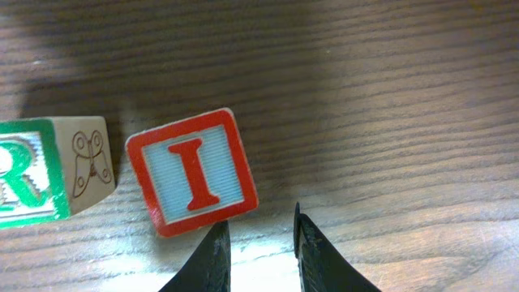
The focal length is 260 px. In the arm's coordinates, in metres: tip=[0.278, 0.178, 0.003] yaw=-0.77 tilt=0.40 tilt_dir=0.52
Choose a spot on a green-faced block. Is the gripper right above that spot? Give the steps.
Green-faced block: pixel (57, 173)
Spot straight below the gripper: (253, 228)
Gap right in the picture ≈ -0.055 m
Gap up in the picture ≈ 0.028 m
Picture right, in the arm's axes = (cos(yaw), sin(yaw)) = (cos(-0.77), sin(-0.77)) = (0.718, -0.696)
Picture up, in the arm's axes = (-sin(yaw), cos(yaw)) = (0.696, 0.718)
Move = gap right × picture right + gap up × picture up = -0.055 × (0.718, -0.696) + 0.028 × (0.696, 0.718) = (-0.020, 0.058) m
New position = tip + move = (0.278, 0.178) + (-0.020, 0.058) = (0.258, 0.236) m
Distance to move = √((-0.020)² + 0.058²) = 0.061 m
Lined up (within 0.02 m)? 0.061 ≥ 0.02, so no
